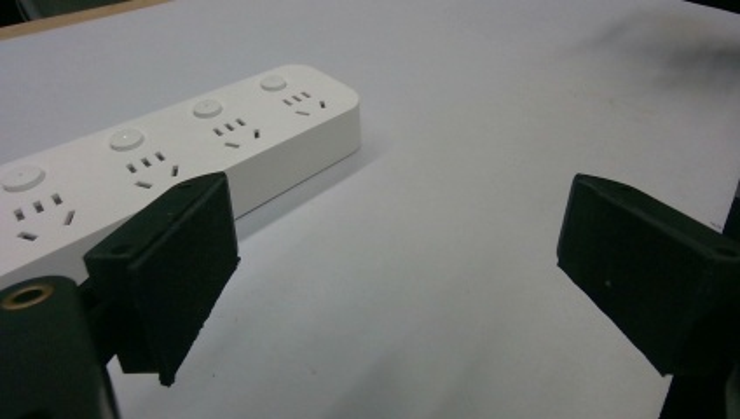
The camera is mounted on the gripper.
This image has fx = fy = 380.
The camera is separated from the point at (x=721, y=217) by 20.0 cm.
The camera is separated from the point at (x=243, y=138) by 18.6 cm.
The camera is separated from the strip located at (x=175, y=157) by 17.3 cm.
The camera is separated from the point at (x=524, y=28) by 39.0 cm.
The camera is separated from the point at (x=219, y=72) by 30.3 cm.
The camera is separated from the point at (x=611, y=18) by 41.9 cm.
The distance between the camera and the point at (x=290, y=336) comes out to 14.8 cm.
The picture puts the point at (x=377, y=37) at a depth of 36.3 cm.
